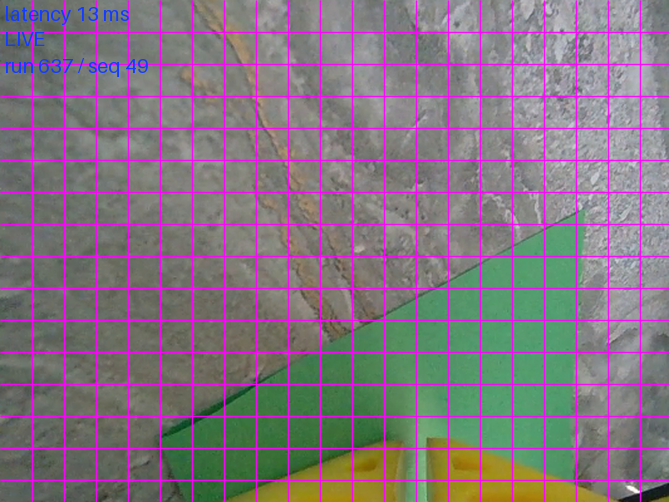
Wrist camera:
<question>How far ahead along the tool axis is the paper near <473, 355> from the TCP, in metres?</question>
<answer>0.016</answer>
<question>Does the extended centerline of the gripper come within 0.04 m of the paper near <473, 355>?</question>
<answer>yes</answer>
